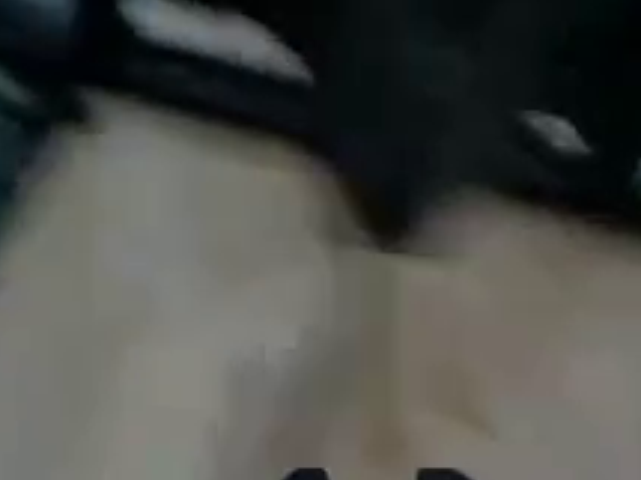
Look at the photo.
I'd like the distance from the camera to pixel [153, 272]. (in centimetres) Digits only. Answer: 49.4
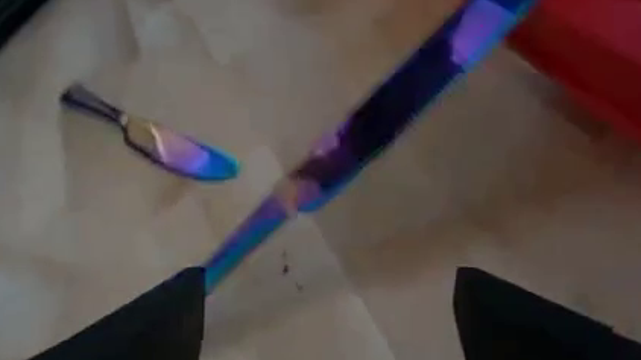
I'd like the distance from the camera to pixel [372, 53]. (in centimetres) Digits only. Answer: 22.7
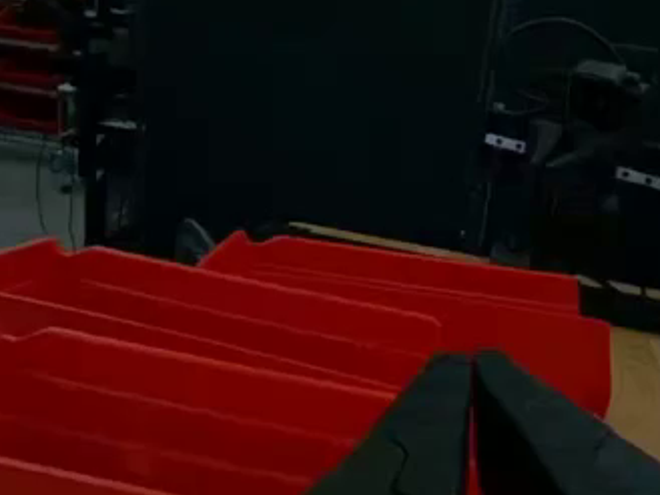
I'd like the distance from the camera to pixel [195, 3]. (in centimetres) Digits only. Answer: 153.0
